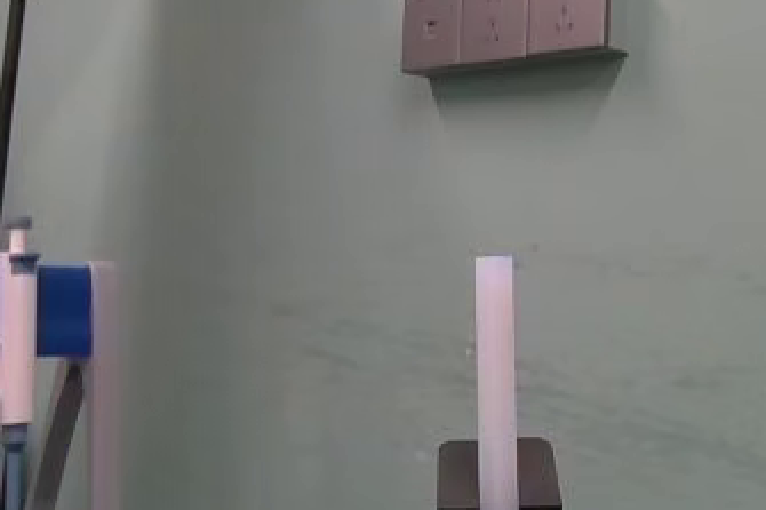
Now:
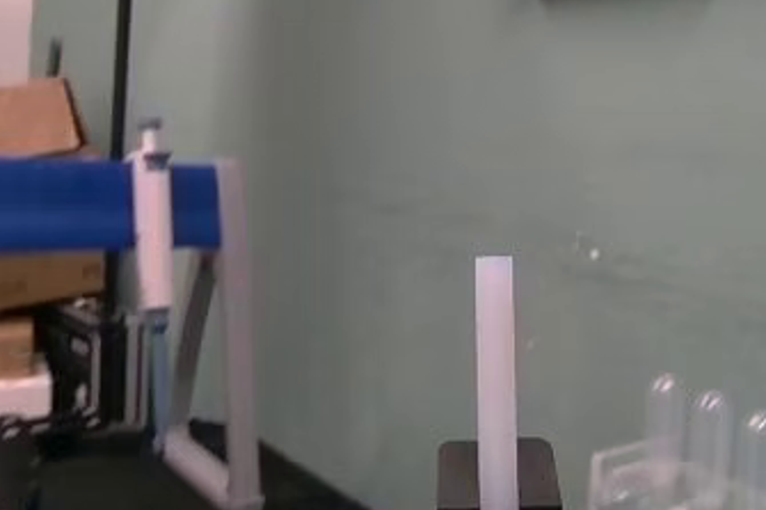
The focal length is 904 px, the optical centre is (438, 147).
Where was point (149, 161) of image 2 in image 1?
[16, 263]
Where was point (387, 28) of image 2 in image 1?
[282, 126]
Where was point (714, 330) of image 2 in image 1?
[605, 440]
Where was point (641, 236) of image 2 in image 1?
[533, 343]
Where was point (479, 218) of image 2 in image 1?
[370, 322]
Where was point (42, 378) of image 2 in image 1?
out of view
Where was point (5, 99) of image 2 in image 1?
out of view
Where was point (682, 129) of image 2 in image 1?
[573, 234]
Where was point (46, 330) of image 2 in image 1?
out of view
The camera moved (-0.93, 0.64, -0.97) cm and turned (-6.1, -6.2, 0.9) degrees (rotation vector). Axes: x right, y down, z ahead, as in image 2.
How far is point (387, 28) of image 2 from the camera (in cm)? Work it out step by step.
Same point in image 1: (282, 126)
Lens distortion: small
With the camera's turn undone = (282, 126) rotated by (6.1, 6.2, -0.9) degrees = (379, 32)
Shift in x = 379 - 387 = -8 px, too small to triangulate
Depth ≈ 119.7 cm
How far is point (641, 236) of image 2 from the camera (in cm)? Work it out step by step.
Same point in image 1: (533, 343)
Lens distortion: small
With the camera's turn undone = (533, 343) rotated by (6.1, 6.2, -0.9) degrees = (633, 244)
Shift in x = 633 - 641 = -8 px, too small to triangulate
Depth ≈ 86.0 cm
